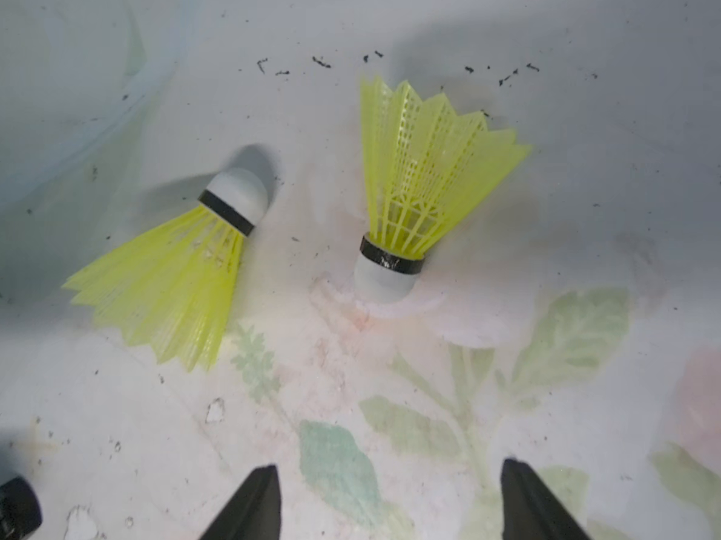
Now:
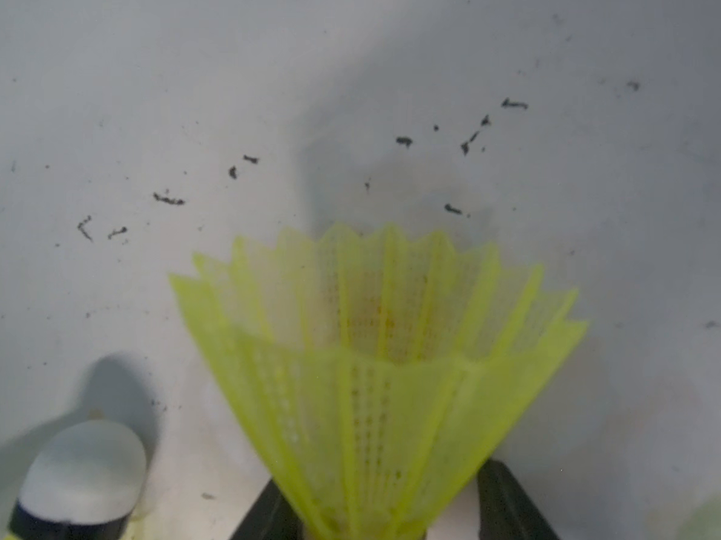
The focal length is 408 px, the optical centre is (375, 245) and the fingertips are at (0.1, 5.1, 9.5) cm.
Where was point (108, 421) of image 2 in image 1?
[254, 174]
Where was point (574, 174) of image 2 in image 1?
[552, 111]
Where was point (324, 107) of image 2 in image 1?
[424, 39]
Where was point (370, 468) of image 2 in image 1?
[428, 169]
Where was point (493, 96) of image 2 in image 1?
[522, 59]
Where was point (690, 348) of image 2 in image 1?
[583, 214]
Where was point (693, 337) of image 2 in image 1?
[586, 208]
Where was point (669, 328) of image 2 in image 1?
[576, 201]
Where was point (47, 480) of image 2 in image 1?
[227, 182]
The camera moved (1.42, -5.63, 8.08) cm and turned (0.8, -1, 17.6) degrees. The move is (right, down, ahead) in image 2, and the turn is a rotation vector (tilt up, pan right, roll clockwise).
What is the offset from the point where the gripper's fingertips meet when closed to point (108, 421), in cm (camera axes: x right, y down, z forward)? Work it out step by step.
Same point in image 1: (254, 174)
Lens distortion: small, but non-square pixels can throw off triangulation
Estimated depth ≈ 11.8 cm
Right of the camera ≈ -7.8 cm
Down from the camera ≈ 4.8 cm
From the fingertips = (right, down, depth) - fingertips = (-7.8, 4.8, 11.8) - (0.1, 5.1, 9.5) = (-7.9, -0.3, 2.3) cm
Is that point where the fingertips would close? no
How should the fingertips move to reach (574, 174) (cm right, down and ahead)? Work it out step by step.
Same point in image 1: (552, 111)
Lens distortion: small, but non-square pixels can throw off triangulation
Estimated depth ≈ 9.3 cm
Right of the camera = (x - centre x) * depth / focal length = (574 - 375) * 9.3 / 408 = 4.5 cm
Down from the camera = (y - centre y) * depth / focal length = (174 - 245) * 9.3 / 408 = -1.6 cm
From the fingertips = (right, down, depth) - fingertips = (4.5, -1.6, 9.3) - (0.1, 5.1, 9.5) = (4.4, -6.7, -0.2) cm
Is that point where the fingertips would close? no
